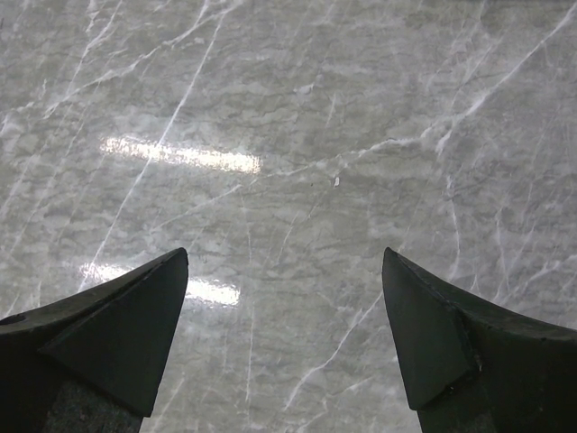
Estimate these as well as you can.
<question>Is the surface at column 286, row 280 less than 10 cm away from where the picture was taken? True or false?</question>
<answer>False.</answer>
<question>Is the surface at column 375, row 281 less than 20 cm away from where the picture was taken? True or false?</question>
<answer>False.</answer>
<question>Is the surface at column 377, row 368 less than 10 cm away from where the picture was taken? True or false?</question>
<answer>False.</answer>
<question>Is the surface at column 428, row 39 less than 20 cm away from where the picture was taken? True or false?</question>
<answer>False.</answer>
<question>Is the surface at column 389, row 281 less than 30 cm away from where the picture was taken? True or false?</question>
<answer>True.</answer>
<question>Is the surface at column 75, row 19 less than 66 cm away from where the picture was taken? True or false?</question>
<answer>True.</answer>
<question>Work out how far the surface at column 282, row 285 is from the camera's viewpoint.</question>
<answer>30.5 cm.</answer>
